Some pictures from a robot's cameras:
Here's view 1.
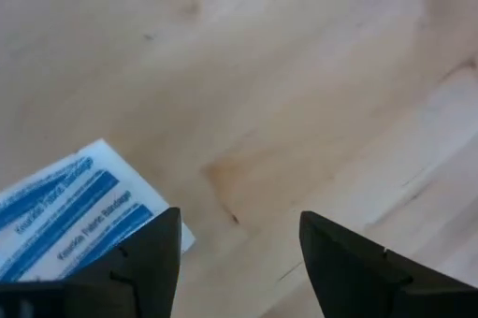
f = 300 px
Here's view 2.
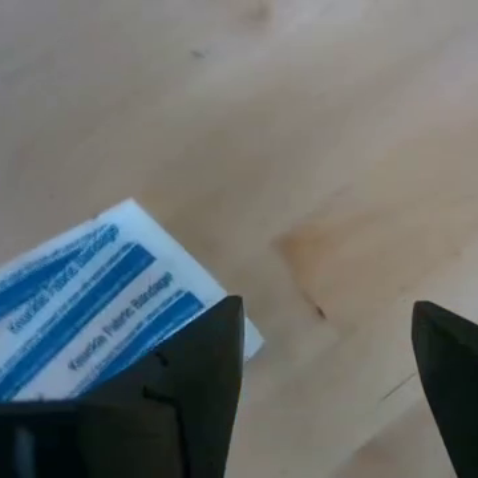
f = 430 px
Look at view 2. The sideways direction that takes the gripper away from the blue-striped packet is right.
